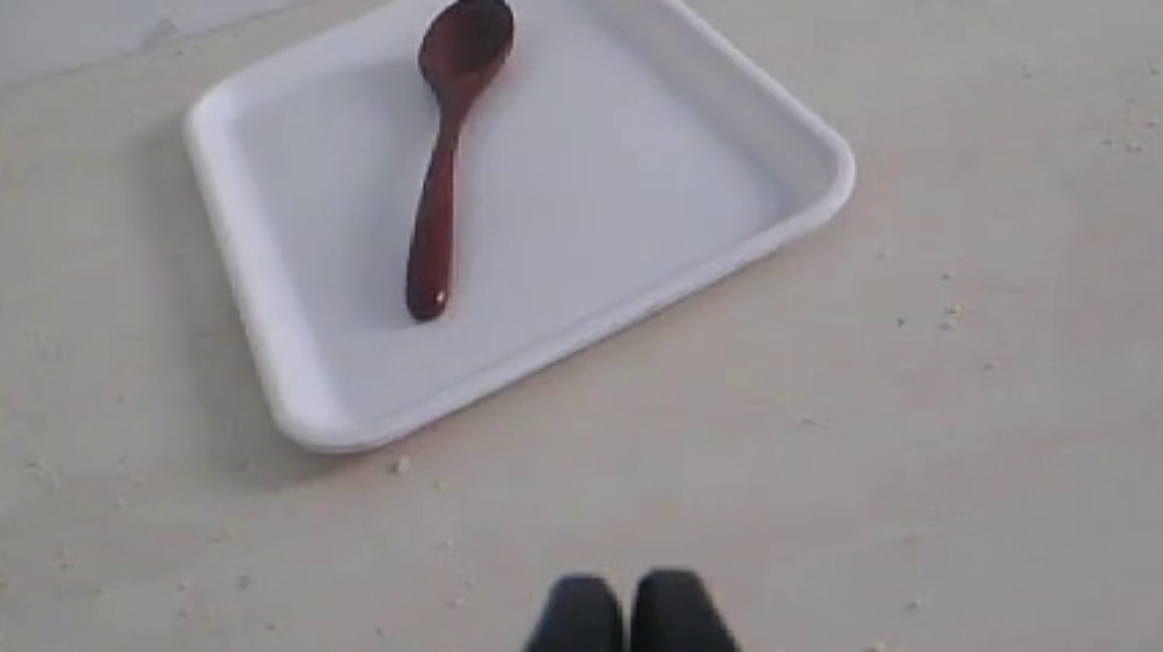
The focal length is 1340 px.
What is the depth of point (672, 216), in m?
0.442
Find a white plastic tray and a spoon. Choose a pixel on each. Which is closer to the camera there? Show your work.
White plastic tray: pixel (634, 162), depth: about 47.1 cm
Spoon: pixel (465, 47), depth: about 54.7 cm
Comparison: 47.1 < 54.7
Answer: white plastic tray
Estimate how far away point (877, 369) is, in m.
0.367
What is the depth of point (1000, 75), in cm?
45.5
